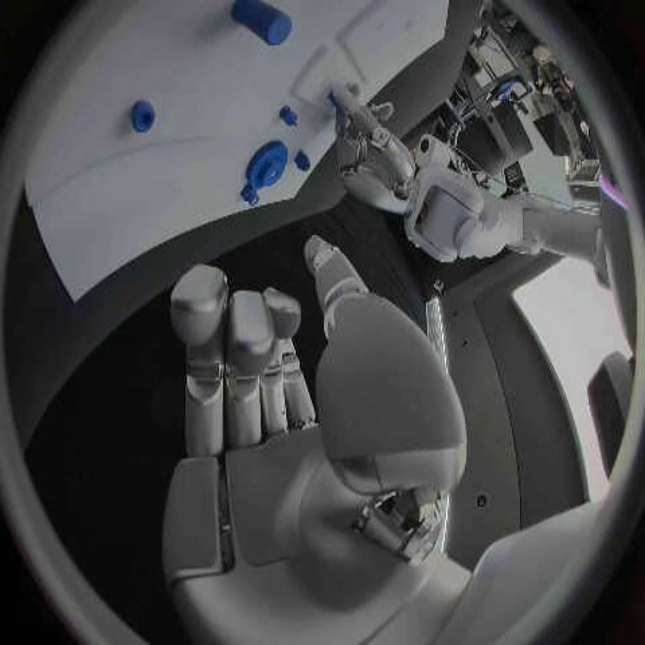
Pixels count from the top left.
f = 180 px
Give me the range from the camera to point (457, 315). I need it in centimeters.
191.9 cm
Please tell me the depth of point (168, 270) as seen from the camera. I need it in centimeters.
21.9 cm
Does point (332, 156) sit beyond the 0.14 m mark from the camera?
yep
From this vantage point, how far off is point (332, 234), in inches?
51.4 in
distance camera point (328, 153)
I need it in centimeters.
31.6 cm
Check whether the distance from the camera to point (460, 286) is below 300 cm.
yep
